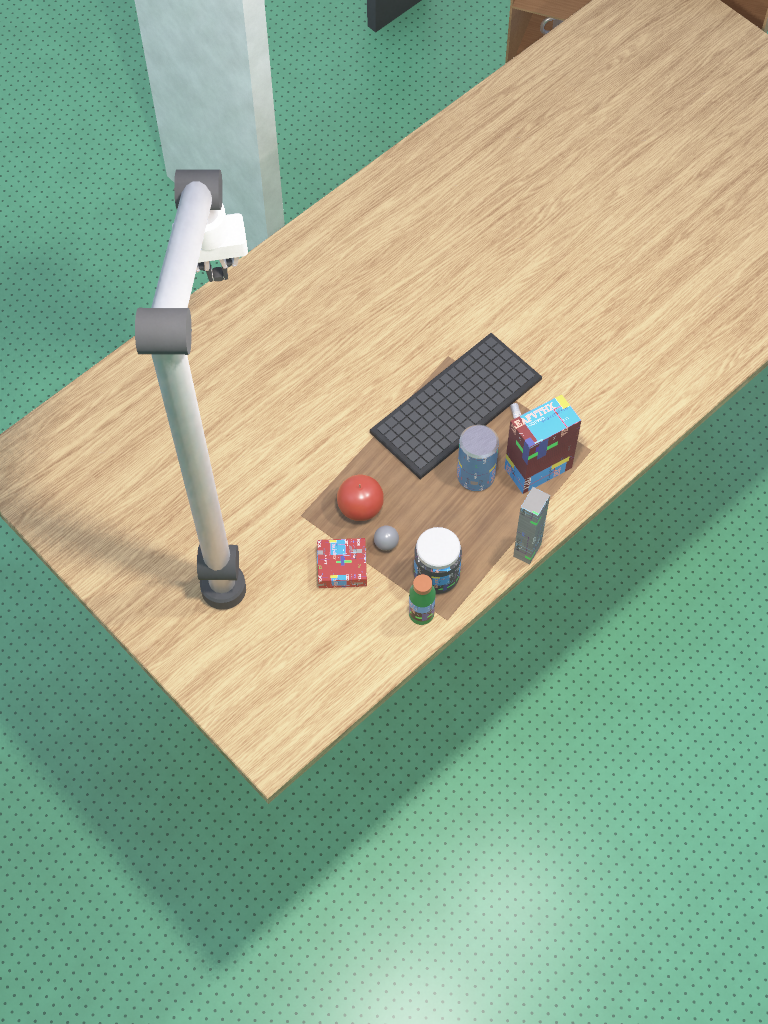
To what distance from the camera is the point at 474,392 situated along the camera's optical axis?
292.5 centimetres

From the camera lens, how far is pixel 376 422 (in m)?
2.917

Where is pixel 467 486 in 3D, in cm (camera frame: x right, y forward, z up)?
(14.4, 283.9, 4.4)

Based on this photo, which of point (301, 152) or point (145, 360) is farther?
point (301, 152)

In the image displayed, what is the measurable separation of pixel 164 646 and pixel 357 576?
33.9 centimetres

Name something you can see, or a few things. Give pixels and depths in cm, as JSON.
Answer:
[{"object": "bottle", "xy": [422, 600], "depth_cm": 265.5}]

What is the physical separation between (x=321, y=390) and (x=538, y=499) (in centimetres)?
51.3

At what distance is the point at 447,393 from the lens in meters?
2.924

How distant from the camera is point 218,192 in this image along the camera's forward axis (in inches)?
91.21

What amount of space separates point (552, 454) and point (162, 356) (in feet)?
3.049

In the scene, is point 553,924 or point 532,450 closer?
point 532,450

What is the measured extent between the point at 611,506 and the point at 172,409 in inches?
70.93

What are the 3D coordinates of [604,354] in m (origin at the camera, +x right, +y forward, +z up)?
(0.399, 2.983, 0.285)

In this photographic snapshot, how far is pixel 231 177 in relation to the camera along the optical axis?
12.813 feet

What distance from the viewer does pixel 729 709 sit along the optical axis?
11.630 ft

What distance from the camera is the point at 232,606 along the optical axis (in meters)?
2.742

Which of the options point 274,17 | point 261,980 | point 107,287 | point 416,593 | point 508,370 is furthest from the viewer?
point 274,17

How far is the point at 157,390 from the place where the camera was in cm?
295.0
